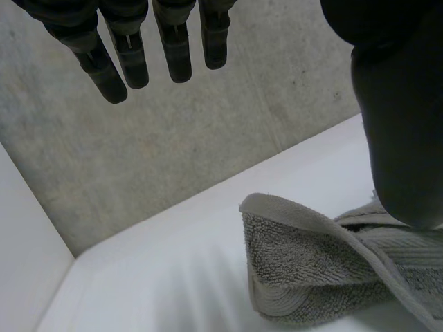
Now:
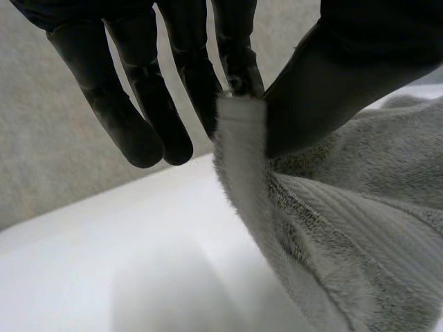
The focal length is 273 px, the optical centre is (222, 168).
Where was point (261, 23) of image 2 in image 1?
[307, 22]
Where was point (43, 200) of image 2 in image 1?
[118, 219]
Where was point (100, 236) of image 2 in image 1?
[182, 248]
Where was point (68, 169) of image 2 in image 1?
[138, 187]
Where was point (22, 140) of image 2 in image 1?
[97, 164]
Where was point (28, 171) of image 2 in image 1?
[103, 193]
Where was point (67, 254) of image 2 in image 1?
[155, 267]
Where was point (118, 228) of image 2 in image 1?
[199, 239]
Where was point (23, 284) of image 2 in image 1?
[122, 297]
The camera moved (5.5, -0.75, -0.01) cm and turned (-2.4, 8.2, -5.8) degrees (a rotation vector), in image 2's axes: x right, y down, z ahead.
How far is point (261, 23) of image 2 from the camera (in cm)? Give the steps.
Match in image 1: (307, 22)
Lens distortion: small
Without the rotation = (307, 22) rotated by (2.4, -8.2, 5.8) degrees = (282, 20)
Disparity in x = 282 - 261 = 21 px
Pixels from centre = 282 - 222 = 60 px
Depth = (focal length * move right - pixels from centre * move ahead) / disparity = (273 * 5.5 - 60 * (-0.01)) / 21 = (1501.5 - (-0.6)) / 21 = 1502.1 / 21 = 71.5 cm
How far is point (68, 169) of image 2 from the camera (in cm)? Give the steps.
Match in image 1: (138, 187)
Lens distortion: small
Without the rotation = (138, 187) rotated by (2.4, -8.2, 5.8) degrees = (92, 165)
Disparity in x = 92 - 68 = 24 px
Pixels from centre = 92 - 222 = -130 px
Depth = (focal length * move right - pixels from centre * move ahead) / disparity = (273 * 5.5 - (-130) * (-0.01)) / 24 = (1501.5 - 1.3) / 24 = 1500.2 / 24 = 62.5 cm
